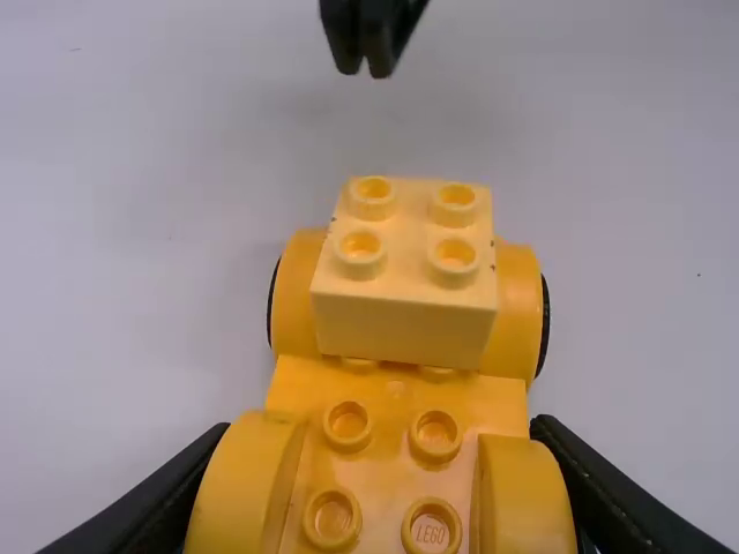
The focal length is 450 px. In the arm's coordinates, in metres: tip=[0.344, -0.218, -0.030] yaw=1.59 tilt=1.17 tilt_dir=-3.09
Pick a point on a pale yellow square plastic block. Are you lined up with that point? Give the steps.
Pale yellow square plastic block: at (404, 287)
Going straight down, the gripper lands at: (381, 444)
Gap right in the image ≈ 0.006 m
Gap up in the image ≈ 0.013 m
Image right, in the arm's axes = (cos(yaw), sin(yaw)) = (cos(1.59), sin(1.59)) = (-0.019, 1.000)
Image up, in the arm's axes = (-sin(yaw), cos(yaw)) = (-1.000, -0.019)
Move = gap right × image right + gap up × image up = 0.006 × (-0.019, 1.000) + 0.013 × (-1.000, -0.019) = (-0.013, 0.006) m
Goal = tip + move = (0.344, -0.218) + (-0.013, 0.006) = (0.331, -0.212) m
Length of the move = √((-0.013)² + 0.006²) = 0.014 m
Lined up (within 0.02 m)? 0.014 < 0.02, so yes
